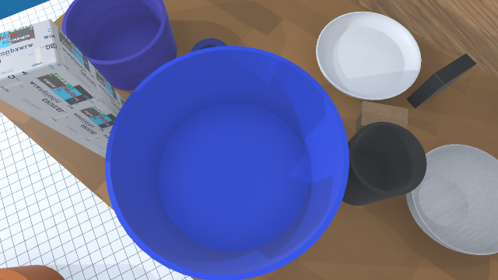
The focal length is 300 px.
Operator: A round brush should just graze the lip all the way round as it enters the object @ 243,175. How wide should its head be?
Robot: 7.8 inches
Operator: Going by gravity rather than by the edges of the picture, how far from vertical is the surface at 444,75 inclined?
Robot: 90°
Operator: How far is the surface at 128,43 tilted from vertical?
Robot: 90°
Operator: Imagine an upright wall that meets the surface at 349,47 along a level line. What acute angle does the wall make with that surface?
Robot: 90°
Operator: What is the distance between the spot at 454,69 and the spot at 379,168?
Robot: 5.1 inches
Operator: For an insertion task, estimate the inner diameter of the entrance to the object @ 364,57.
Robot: 5.0 inches
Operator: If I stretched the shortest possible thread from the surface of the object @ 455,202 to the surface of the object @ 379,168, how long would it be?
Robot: 0.4 inches
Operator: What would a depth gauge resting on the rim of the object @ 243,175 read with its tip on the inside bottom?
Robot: 3.5 inches
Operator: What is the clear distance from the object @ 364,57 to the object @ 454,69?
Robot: 0.3 inches
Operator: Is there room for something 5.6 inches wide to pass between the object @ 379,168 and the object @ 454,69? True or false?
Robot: False
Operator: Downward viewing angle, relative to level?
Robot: 71°
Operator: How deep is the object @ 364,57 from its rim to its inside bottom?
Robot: 0.5 inches
